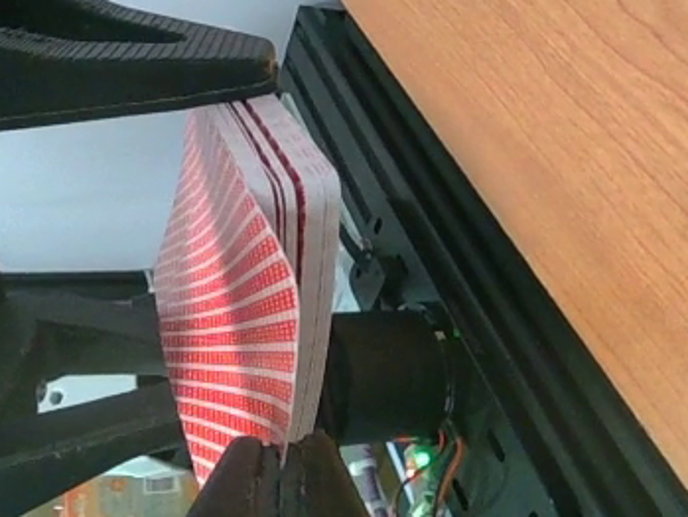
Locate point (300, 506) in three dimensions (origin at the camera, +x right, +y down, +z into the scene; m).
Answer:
(-0.004, 0.023, 0.074)

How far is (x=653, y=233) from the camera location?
0.904ft

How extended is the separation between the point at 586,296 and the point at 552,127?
70mm

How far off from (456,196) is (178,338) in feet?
0.871

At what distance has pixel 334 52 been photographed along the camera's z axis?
1.726ft

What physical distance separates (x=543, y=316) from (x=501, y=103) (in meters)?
0.095

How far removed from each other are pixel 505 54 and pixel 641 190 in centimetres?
9.9

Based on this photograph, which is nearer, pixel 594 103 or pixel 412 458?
pixel 594 103

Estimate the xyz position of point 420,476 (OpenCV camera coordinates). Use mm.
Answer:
(37, 107, 393)

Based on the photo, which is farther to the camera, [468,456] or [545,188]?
[468,456]

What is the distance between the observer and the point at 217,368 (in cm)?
12.3

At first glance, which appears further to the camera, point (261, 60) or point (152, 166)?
point (152, 166)

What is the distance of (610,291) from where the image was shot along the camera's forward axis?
0.965 ft

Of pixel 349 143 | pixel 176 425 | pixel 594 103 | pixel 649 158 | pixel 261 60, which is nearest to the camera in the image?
pixel 261 60

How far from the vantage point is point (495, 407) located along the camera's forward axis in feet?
1.135

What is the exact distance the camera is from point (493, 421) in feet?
1.140

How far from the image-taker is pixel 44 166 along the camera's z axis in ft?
1.965

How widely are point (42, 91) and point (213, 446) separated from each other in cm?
6.1

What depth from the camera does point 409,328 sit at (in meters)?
0.377

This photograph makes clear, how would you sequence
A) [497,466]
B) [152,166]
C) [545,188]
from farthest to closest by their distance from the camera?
1. [152,166]
2. [497,466]
3. [545,188]

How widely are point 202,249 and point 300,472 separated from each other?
5.9 cm

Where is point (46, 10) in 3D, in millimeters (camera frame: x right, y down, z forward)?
(-55, -46, 136)

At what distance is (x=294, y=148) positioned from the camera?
0.105m
